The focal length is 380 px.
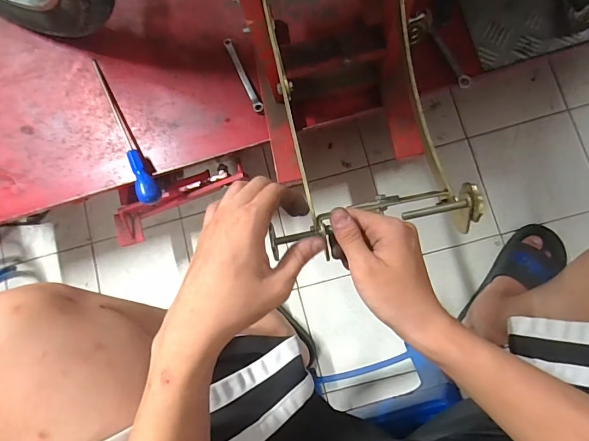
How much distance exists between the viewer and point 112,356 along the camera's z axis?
30.9 cm

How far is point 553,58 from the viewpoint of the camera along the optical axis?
28.66 inches

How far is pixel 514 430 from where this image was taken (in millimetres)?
279

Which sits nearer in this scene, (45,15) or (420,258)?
(420,258)

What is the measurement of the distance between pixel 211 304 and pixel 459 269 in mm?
596

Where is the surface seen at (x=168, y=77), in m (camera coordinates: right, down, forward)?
(-0.208, -0.237, 0.630)

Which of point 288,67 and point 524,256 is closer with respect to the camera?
point 288,67

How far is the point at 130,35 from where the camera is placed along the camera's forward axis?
636 mm

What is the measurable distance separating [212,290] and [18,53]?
0.644m

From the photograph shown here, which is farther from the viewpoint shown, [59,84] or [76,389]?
[59,84]

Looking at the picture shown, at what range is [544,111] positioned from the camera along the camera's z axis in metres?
0.731

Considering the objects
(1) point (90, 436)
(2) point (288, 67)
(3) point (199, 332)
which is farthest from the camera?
(2) point (288, 67)

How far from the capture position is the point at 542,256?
666mm

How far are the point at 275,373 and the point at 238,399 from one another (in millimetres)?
48

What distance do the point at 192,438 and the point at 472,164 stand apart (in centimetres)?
68.2

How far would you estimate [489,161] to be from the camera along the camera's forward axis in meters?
0.733

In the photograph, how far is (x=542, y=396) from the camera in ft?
0.868

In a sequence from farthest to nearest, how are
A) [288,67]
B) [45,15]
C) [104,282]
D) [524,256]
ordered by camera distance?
[104,282], [524,256], [45,15], [288,67]

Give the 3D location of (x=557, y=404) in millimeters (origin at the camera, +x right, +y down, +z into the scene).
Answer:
(180, 126, 261)

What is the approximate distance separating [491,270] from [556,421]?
47.5 centimetres

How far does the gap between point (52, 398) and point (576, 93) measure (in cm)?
92.0

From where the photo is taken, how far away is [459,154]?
748 millimetres

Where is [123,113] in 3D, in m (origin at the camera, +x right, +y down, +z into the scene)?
(-0.278, -0.174, 0.620)
